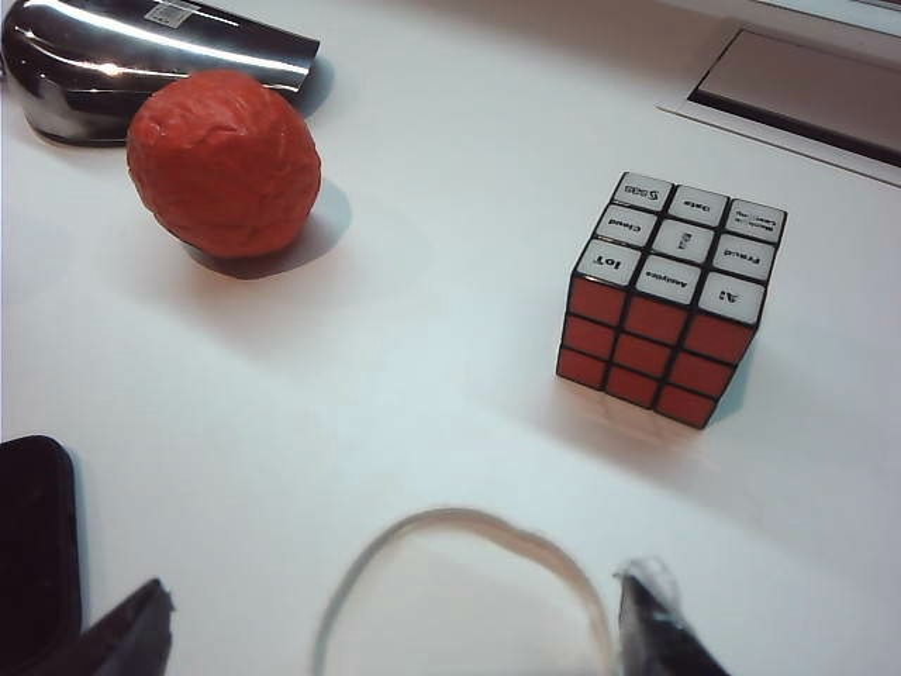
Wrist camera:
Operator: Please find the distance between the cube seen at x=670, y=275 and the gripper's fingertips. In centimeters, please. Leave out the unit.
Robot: 14.2
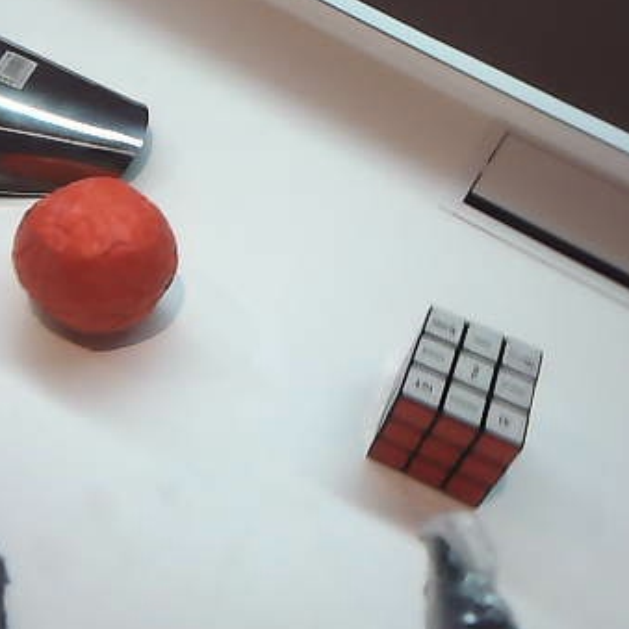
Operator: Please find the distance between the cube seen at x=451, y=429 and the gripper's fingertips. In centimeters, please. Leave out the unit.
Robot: 28.8
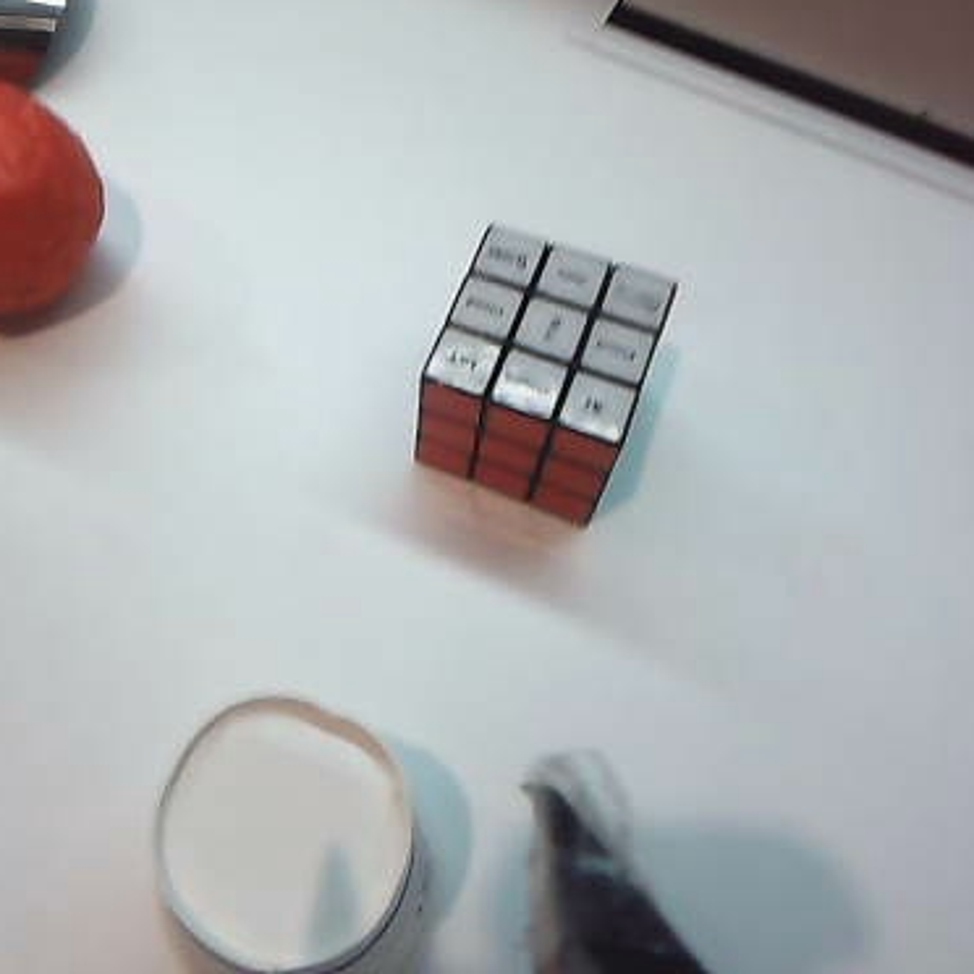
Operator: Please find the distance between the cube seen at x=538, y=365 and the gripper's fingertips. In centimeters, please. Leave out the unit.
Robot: 24.3
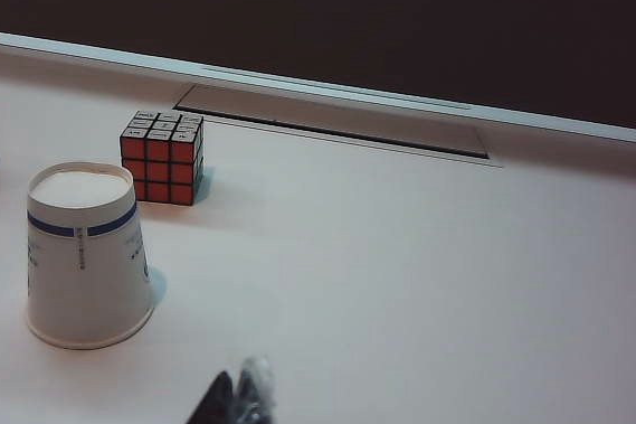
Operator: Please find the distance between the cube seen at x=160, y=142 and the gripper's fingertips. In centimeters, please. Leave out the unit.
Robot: 32.1
